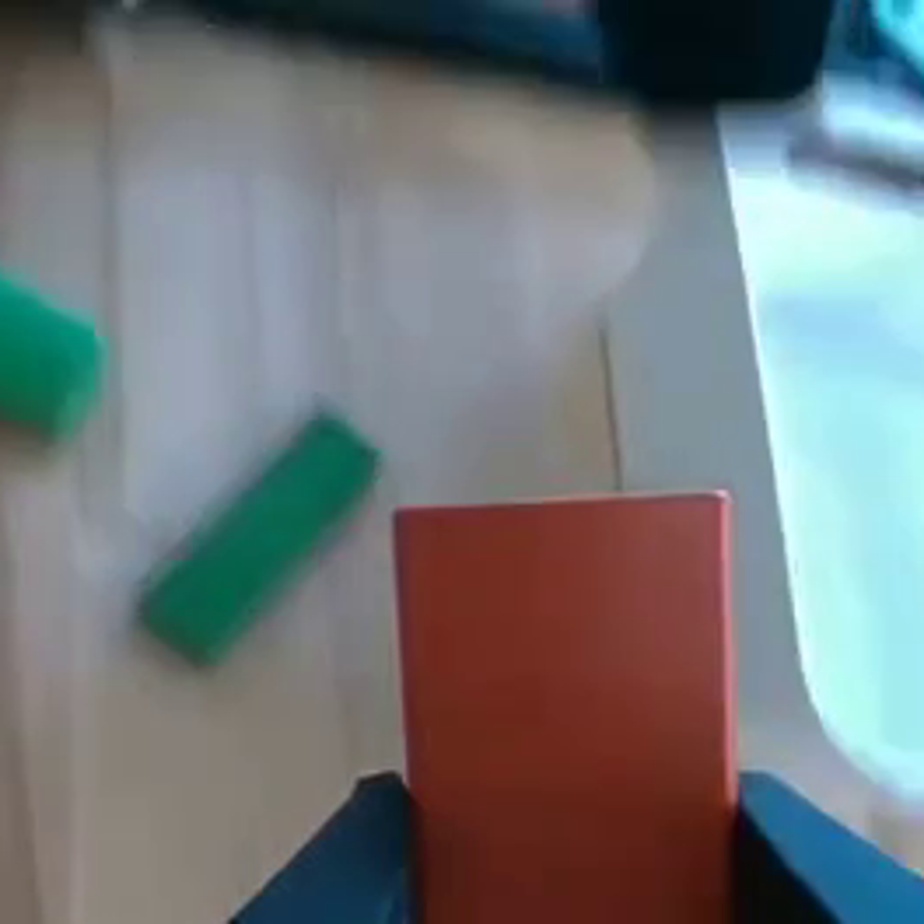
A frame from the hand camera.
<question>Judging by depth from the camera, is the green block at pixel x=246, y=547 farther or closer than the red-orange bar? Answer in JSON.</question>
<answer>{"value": "farther"}</answer>
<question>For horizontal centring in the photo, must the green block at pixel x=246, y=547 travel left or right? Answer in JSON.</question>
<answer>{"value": "right"}</answer>
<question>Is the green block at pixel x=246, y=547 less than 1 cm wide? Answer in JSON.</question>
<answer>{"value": false}</answer>
